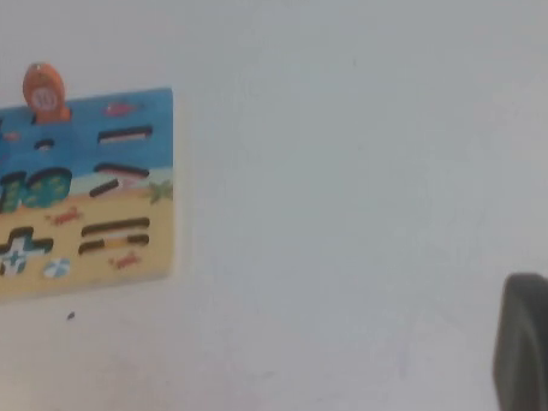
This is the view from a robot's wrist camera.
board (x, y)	(155, 192)
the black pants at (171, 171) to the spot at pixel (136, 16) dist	Not found
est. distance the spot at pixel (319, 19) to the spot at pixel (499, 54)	15 centimeters
